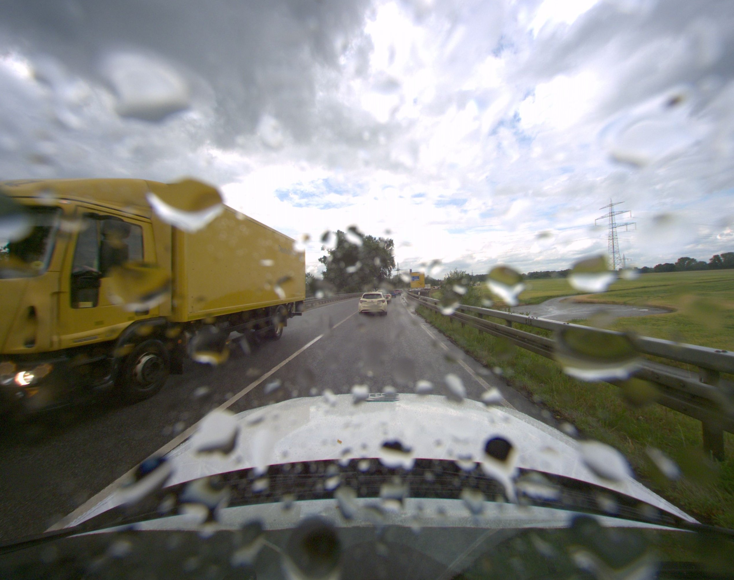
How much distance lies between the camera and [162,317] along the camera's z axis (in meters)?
4.47

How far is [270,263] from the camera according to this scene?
320 inches

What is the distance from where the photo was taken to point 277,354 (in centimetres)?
697

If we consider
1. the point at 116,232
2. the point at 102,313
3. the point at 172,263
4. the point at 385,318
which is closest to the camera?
the point at 102,313

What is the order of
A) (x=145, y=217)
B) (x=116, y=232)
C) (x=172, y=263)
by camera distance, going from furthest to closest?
(x=172, y=263), (x=145, y=217), (x=116, y=232)

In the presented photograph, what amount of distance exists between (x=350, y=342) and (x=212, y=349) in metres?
3.72

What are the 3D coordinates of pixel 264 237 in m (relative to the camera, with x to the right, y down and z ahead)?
(-2.76, -1.39, 7.69)

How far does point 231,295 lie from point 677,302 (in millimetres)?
66881

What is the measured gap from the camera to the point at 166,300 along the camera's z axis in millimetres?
4603

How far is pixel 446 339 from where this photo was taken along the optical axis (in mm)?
8542

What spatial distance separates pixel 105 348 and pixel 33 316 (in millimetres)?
1162

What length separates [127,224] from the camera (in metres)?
4.14

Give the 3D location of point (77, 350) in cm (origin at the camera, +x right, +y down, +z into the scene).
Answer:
(-380, 79, 381)

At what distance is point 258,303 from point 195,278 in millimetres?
2120

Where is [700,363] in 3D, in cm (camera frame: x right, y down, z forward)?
(1969, 429, 1626)

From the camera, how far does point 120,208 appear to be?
14.6 feet

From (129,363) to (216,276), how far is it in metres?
2.02

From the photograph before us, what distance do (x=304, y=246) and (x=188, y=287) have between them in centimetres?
662

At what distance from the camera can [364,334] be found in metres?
9.73

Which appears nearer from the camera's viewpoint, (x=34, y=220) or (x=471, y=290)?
(x=34, y=220)

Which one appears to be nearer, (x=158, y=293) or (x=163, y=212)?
(x=158, y=293)

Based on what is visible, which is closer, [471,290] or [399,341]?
[399,341]

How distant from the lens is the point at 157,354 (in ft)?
14.7
